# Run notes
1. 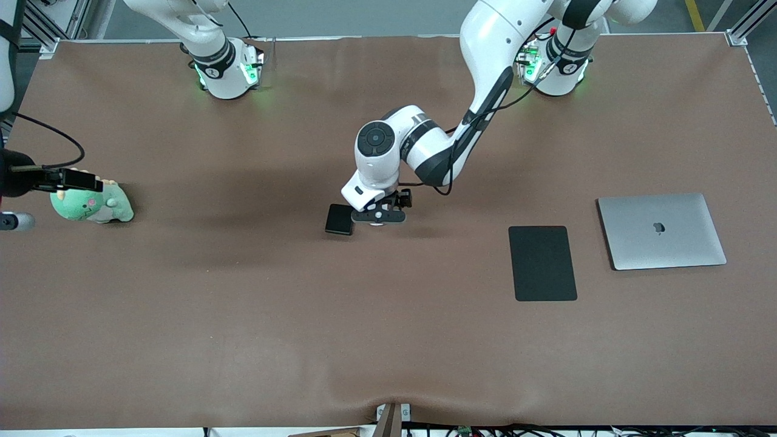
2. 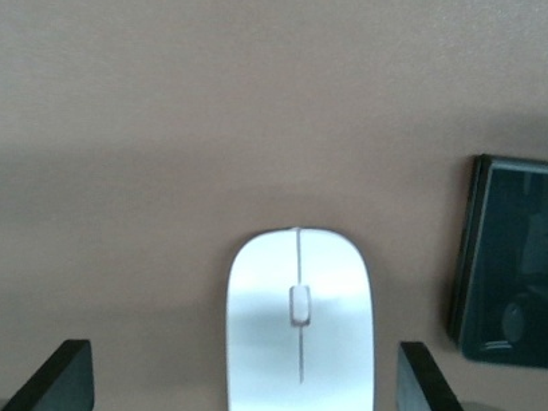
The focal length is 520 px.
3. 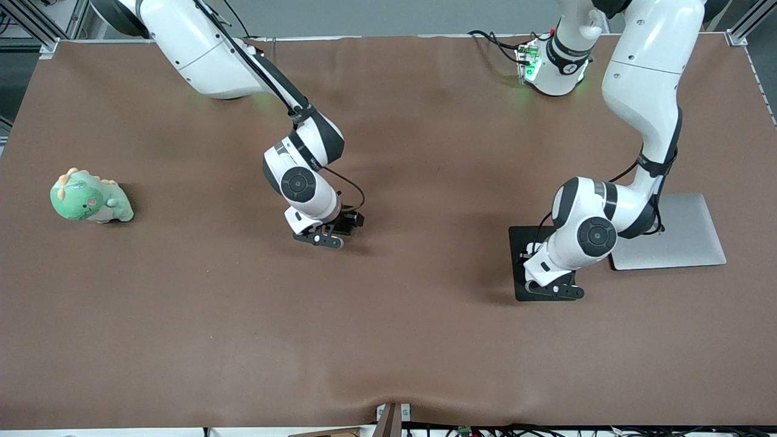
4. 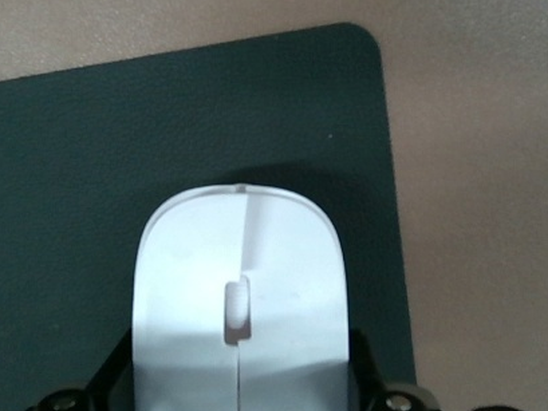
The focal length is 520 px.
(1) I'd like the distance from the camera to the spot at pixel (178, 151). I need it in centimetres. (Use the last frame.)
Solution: 16.3cm from the camera.
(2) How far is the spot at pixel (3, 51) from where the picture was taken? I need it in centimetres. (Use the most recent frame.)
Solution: Around 15.6cm.
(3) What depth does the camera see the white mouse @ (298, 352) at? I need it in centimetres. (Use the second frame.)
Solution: Close to 20.0cm.
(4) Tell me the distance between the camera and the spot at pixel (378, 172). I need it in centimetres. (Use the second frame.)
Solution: 21.1cm.
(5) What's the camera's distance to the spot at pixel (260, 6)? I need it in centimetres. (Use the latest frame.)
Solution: Looks like 15.0cm.
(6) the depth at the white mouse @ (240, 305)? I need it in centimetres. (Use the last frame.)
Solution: Maybe 13.2cm.
